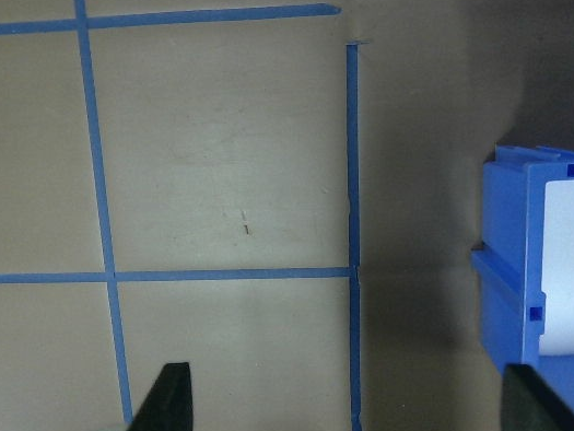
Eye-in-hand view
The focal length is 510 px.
What's the distance from my viewpoint to the spot at <436, 224>? A rough figure will do. Answer: About 47 cm
What depth does the camera see the spot at <336, 310> at? A rough figure will do. Answer: About 49 cm
What's the distance from my viewpoint to the spot at <215, 264>? A rough figure will do. Answer: About 50 cm
Depth comparison between the spot at <348, 2> and the spot at <22, 241>: which is farther? Answer: The spot at <22, 241>
distance from the spot at <348, 2> to the spot at <215, 264>? A rough figure will do. Answer: About 27 cm
Give the depth of the spot at <244, 290> relative to the camera. A rough figure will do. Answer: About 50 cm
Check whether the distance from the camera to the spot at <293, 303> is below 80 cm. (Y/N) Answer: Y
